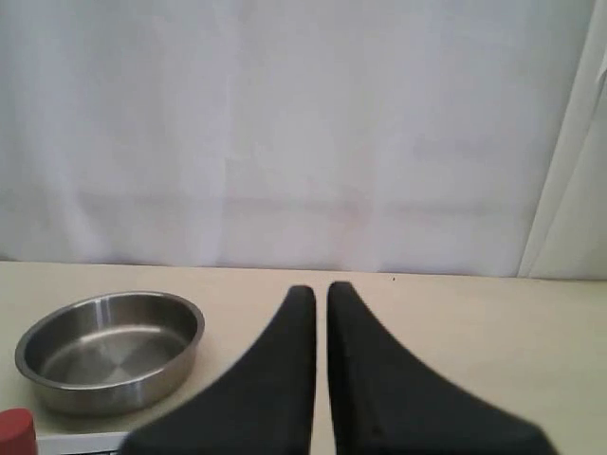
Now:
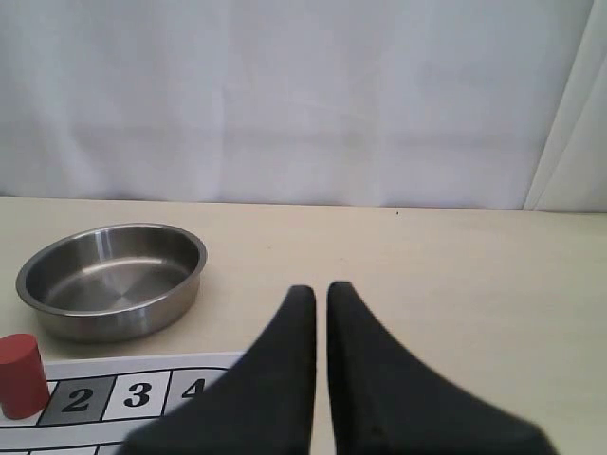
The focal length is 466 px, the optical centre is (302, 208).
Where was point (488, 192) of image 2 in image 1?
[483, 259]
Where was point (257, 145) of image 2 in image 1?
[257, 212]
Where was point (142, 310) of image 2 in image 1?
[138, 383]
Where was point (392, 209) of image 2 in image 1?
[388, 274]
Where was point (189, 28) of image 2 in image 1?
[194, 104]
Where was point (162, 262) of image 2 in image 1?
[160, 330]
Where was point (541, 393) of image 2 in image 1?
out of view
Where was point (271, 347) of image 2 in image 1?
on the gripper
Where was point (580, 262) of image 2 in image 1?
[577, 331]
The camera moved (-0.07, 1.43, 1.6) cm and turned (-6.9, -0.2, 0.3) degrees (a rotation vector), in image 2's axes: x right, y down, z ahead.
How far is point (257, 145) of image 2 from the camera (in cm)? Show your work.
In image 1: (257, 212)
Lens distortion: small
With the camera's turn undone = (257, 212) rotated by (6.9, 0.2, -0.3) degrees = (258, 156)
Parallax in y = 156 - 145 = 11 px
Pixels from centre = 156 - 208 = -52 px
Depth = (focal length * move down - pixels from centre * move ahead) / parallax = (466 * 1.43 - (-52) * 1.6) / 11 = (666.38 - (-83.2)) / 11 = 749.58 / 11 = 68.1 cm
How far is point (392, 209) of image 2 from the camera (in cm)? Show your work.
In image 1: (388, 274)
Lens distortion: small
With the camera's turn undone = (388, 274) rotated by (6.9, 0.2, -0.3) degrees = (389, 217)
Parallax in y = 217 - 209 = 8 px, too small to triangulate
Estimated depth ≈ 73.2 cm
